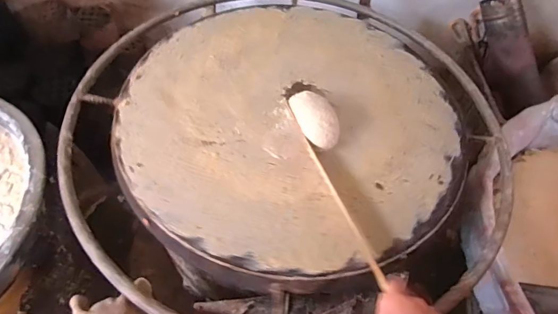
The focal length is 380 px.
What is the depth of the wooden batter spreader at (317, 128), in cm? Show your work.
Opposite edges: (294, 93), (387, 289)
Physical size: about 34.8 cm
Apparent size = sqrt((387 - 294)^2 + (289 - 93)^2) = 217 px
Depth = focal length * physical size / apparent size = 380 * 34.8 / 217 = 60.9 cm
